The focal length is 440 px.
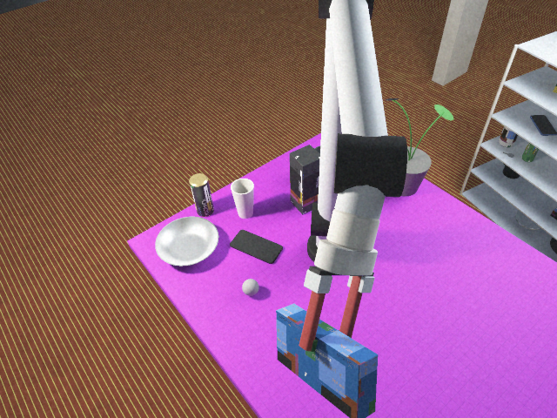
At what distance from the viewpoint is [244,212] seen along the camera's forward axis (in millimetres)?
1298

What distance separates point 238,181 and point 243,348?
470 mm

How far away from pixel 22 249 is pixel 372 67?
2.24 metres

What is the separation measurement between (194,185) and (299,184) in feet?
0.96

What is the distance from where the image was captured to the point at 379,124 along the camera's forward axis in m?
0.63

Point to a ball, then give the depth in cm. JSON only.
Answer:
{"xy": [250, 287], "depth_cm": 110.9}

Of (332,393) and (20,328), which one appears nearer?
(332,393)

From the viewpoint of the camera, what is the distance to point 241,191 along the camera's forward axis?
1.30 metres

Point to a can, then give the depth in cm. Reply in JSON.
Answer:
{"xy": [201, 194], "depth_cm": 125.8}

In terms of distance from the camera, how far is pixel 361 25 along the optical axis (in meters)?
0.70

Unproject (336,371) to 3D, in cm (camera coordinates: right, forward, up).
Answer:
(7.9, 60.7, -22.2)

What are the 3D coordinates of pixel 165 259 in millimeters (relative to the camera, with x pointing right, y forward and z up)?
(-304, 1198, -135)

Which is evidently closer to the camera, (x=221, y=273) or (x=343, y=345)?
(x=343, y=345)

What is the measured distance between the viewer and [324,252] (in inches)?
24.10

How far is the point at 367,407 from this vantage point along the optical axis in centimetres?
59.8

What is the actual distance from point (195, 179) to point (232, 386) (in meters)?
0.96

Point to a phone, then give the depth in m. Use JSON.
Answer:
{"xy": [256, 246], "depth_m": 1.236}

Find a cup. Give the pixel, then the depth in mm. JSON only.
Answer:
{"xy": [243, 198], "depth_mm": 1248}

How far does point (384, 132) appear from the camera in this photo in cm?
62.5

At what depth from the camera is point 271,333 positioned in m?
1.06

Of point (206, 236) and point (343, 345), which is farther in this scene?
point (206, 236)
